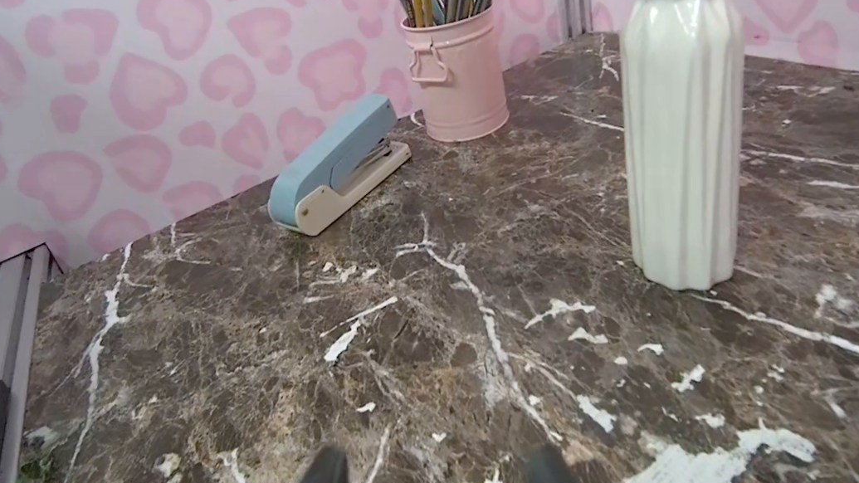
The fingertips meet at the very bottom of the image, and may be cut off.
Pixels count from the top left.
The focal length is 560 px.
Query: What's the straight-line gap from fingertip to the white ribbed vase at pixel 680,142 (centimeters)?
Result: About 23.8 cm
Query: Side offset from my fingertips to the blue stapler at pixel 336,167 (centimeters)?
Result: Left: 8.7 cm
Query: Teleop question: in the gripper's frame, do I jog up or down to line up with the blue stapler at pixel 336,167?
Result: Down
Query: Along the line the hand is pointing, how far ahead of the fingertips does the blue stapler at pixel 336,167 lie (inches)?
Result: About 14.5 in
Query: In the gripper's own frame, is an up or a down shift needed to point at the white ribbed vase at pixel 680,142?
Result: Down
